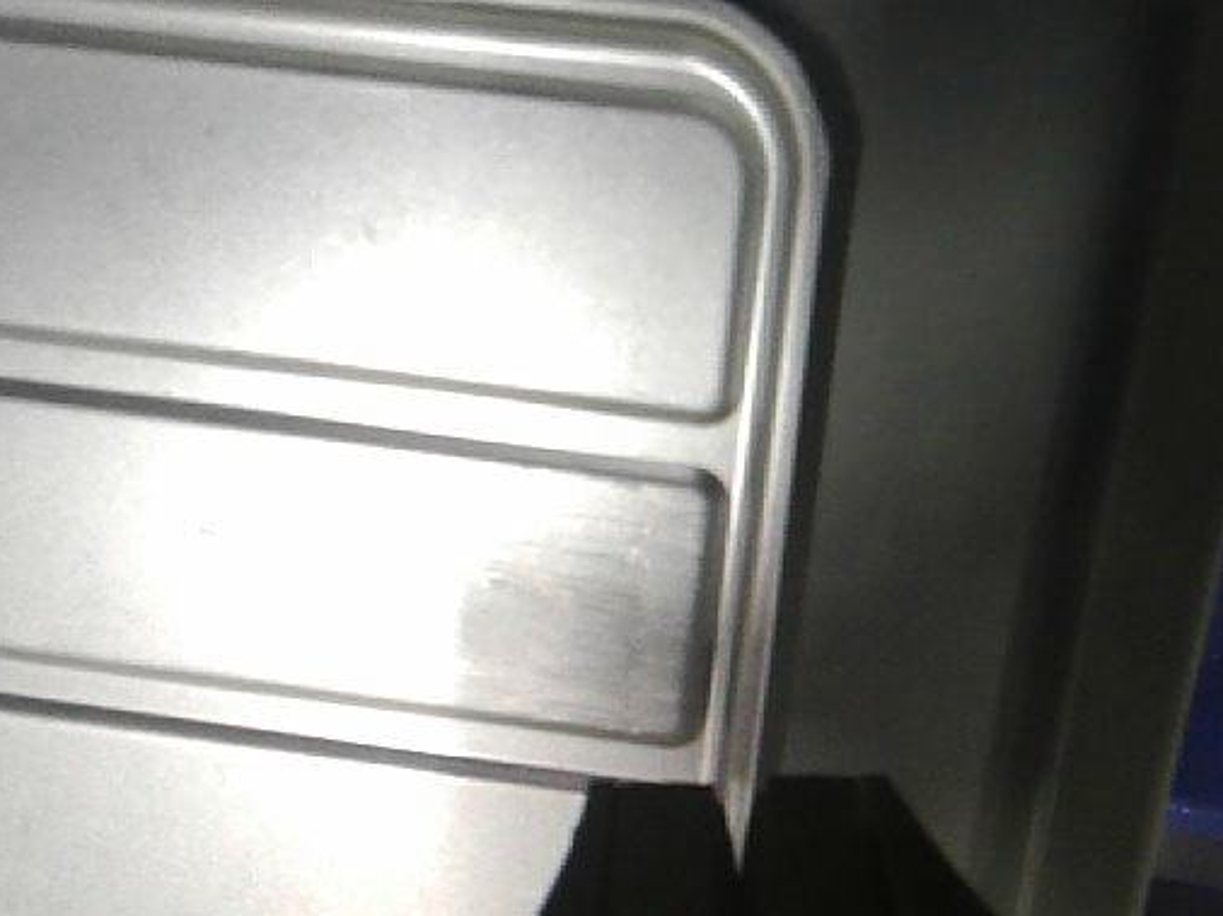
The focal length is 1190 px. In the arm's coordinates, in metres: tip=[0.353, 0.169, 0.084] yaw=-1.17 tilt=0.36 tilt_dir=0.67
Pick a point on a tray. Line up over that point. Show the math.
Tray: pixel (317, 554)
Spot straight below the gripper: (724, 836)
Offset right in the picture ≈ -0.057 m
Offset up in the picture ≈ 0.026 m
Picture right, in the arm's axes = (cos(yaw), sin(yaw)) = (cos(-1.17), sin(-1.17)) = (0.390, -0.921)
Picture up, in the arm's axes = (-sin(yaw), cos(yaw)) = (0.921, 0.390)
Move = offset right × picture right + offset up × picture up = -0.057 × (0.390, -0.921) + 0.026 × (0.921, 0.390) = (0.002, 0.063) m
Goal = tip + move = (0.353, 0.169) + (0.002, 0.063) = (0.355, 0.232) m
Distance to move = √(0.002² + 0.063²) = 0.063 m
Lined up to begin with (within 0.02 m)? 0.063 ≥ 0.02, so no
